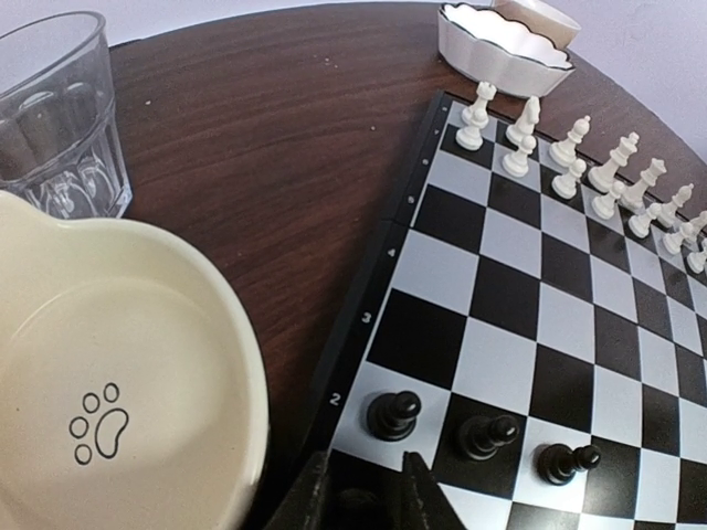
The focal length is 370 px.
Operator: how much do we translate the arm in the plane perpendicular to the gripper's axis to target the black chessman located at 391,416
(Unit: mm)
Robot: Right by 7 millimetres; up by 8 millimetres.
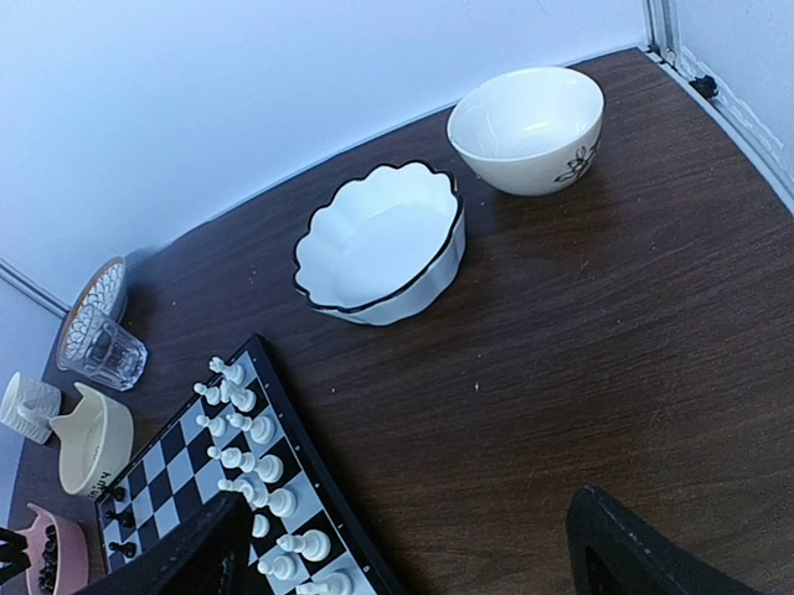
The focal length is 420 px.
Operator: how much do we translate the arm in the plane perpendicular to the gripper's axis to target the white bowl located at 525,129
(Unit: mm)
Robot: Right by 97 millimetres; up by 83 millimetres.
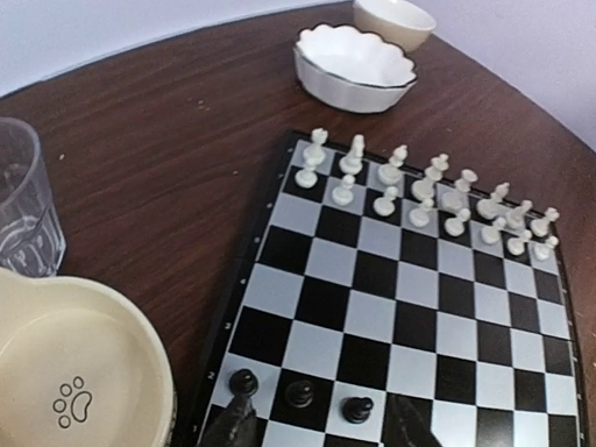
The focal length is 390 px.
Operator: how much do we translate the arm in the plane perpendicular to the gripper's axis to target the white bowl located at 356,66
(Unit: mm)
Robot: Right by 43 millimetres; up by 57 millimetres.
